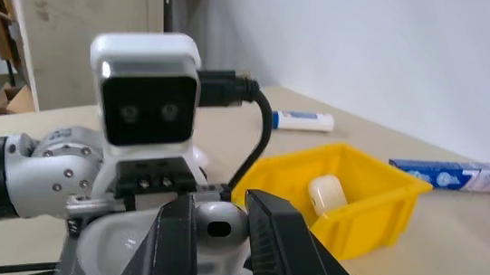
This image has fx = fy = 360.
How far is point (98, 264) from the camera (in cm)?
12.3
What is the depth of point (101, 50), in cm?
14.4
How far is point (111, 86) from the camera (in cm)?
14.0
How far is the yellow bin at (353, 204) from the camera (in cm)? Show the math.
Physical size ~ 17.0 cm
Edge pixels: (268, 158), (402, 231)
Size in the image = sqrt((402 - 268)**2 + (231 - 158)**2) = 153 px
Depth = focal length * physical size / size in the image = 360 * 17.0 / 153 = 40.0 cm
